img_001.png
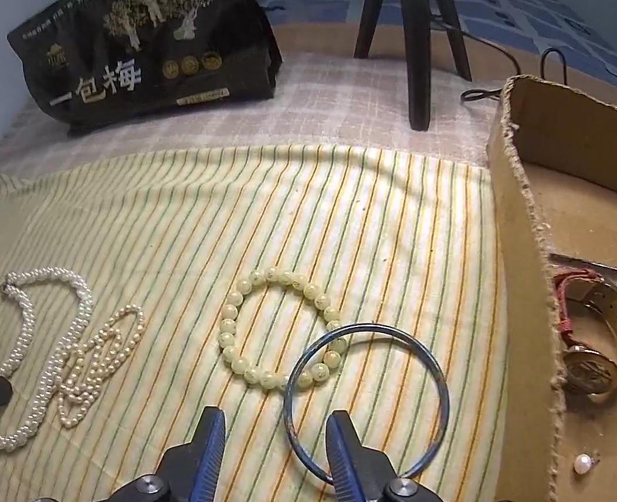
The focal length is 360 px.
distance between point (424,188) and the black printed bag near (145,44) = 0.244 m
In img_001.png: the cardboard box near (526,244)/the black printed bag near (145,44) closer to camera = The cardboard box
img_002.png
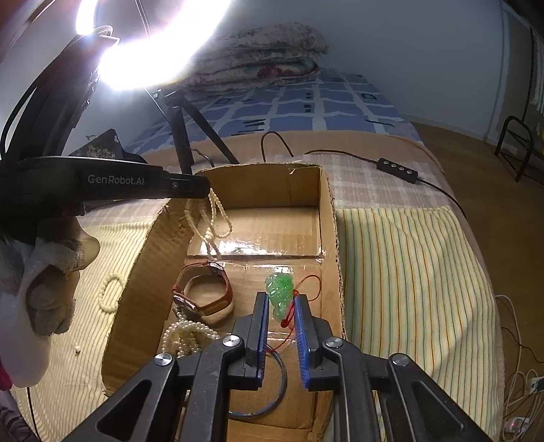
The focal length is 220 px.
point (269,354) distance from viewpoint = 0.158 m
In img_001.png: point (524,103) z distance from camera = 0.179 m
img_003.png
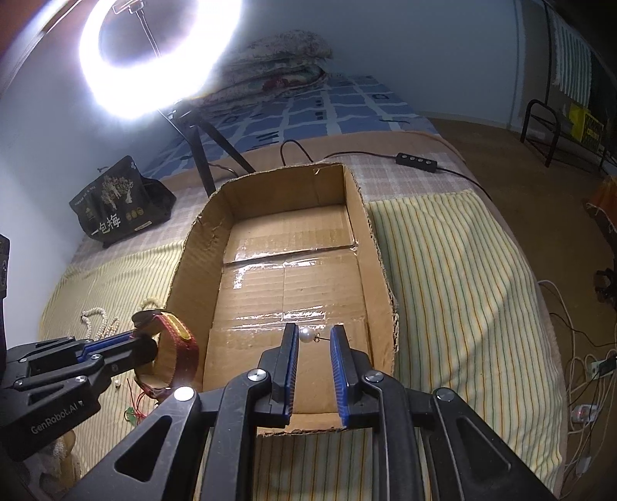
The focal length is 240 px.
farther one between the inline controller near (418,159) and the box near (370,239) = The inline controller
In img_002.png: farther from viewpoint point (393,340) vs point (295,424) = Point (393,340)
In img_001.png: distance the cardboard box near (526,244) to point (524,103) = 0.117 m
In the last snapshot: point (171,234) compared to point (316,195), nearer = Point (316,195)
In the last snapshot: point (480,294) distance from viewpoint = 0.190 m
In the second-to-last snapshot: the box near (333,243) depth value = 0.167 m
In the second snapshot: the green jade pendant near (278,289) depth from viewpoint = 0.122 m
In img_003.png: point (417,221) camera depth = 0.258 m
